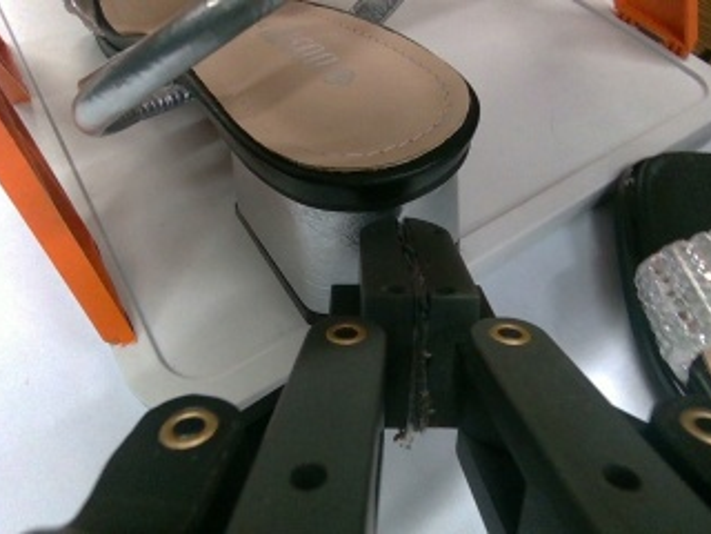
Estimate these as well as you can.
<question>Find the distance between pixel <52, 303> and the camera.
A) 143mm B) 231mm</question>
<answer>A</answer>
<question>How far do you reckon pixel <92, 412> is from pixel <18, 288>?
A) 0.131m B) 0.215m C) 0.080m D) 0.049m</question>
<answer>D</answer>
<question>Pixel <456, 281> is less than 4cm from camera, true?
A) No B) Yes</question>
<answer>A</answer>
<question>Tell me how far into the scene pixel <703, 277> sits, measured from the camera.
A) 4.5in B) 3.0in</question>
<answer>A</answer>
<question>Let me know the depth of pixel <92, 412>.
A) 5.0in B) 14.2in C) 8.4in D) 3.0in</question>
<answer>A</answer>
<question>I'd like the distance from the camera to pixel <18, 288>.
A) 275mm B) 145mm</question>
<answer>B</answer>
